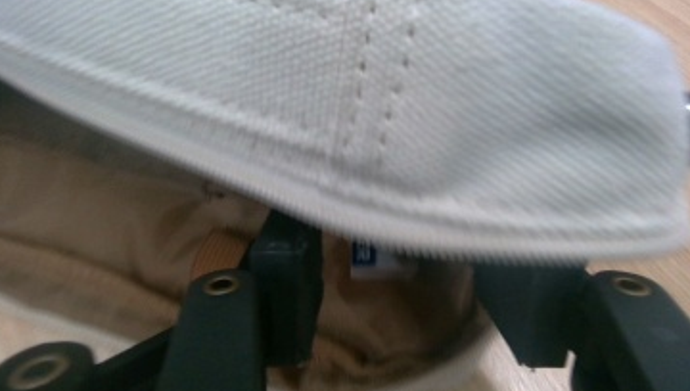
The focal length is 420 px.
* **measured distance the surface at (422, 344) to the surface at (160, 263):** 8 centimeters
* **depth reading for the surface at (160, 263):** 13 centimeters
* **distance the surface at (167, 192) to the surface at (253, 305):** 8 centimeters
